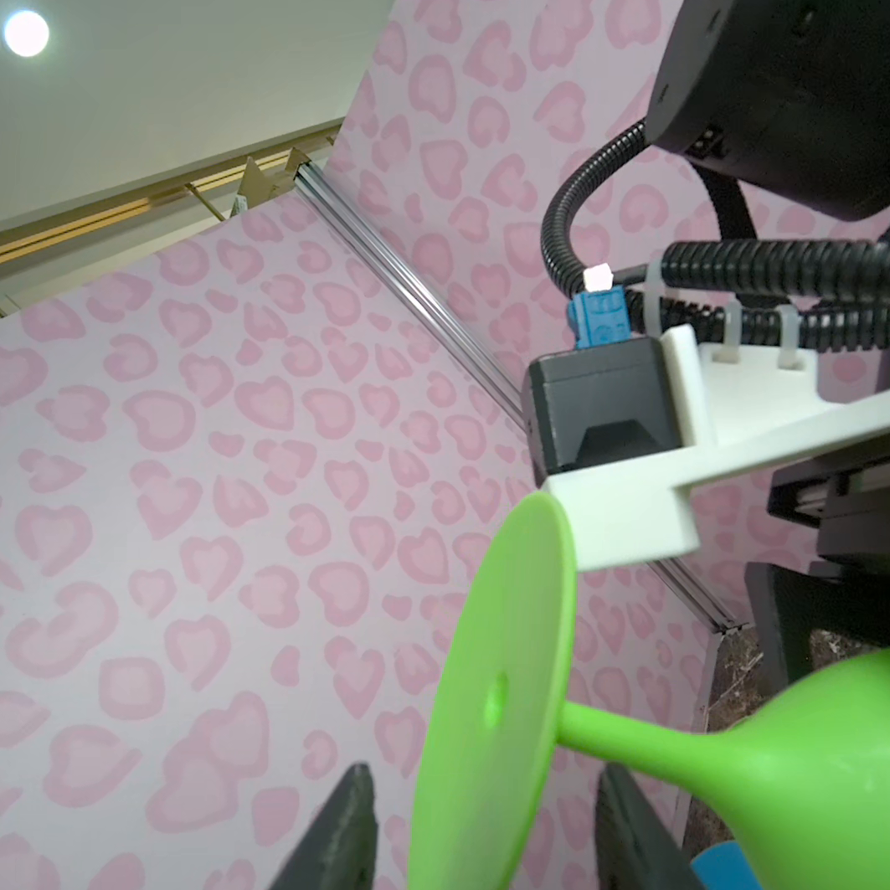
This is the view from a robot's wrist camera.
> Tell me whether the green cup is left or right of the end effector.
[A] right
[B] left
A
